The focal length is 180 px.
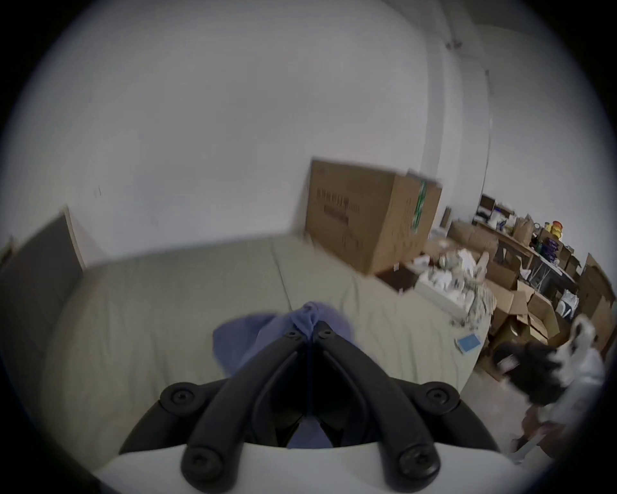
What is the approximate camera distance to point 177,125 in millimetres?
590

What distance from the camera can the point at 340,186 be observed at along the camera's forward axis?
88.2 cm

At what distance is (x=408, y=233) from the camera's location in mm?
831

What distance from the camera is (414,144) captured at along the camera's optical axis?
1.53 m

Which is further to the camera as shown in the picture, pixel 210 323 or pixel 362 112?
pixel 362 112

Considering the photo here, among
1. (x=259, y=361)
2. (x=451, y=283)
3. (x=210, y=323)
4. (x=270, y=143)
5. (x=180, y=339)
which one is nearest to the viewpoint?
(x=259, y=361)

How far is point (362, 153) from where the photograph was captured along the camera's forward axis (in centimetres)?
124.2

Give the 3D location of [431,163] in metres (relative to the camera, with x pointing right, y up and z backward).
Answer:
(1.419, 0.969, -1.654)

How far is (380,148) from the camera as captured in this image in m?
1.31

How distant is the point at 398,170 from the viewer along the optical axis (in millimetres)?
1556

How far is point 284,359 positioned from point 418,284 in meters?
0.84

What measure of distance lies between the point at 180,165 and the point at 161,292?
59.6 cm

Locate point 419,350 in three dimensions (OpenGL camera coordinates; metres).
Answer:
(0.352, -0.325, -0.452)

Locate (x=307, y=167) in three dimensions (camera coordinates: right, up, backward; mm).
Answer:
(-10, 499, -1065)

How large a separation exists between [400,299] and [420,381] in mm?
370

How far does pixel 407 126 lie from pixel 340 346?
6.637ft

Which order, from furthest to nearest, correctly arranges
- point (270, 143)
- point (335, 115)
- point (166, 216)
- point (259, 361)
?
point (335, 115) > point (270, 143) > point (166, 216) > point (259, 361)

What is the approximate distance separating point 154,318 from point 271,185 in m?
0.87

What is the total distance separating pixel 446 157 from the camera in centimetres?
162.8

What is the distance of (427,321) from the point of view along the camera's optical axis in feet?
1.86

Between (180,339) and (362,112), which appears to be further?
(362,112)

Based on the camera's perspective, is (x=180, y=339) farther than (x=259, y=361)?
Yes

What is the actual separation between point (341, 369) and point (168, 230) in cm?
105.6
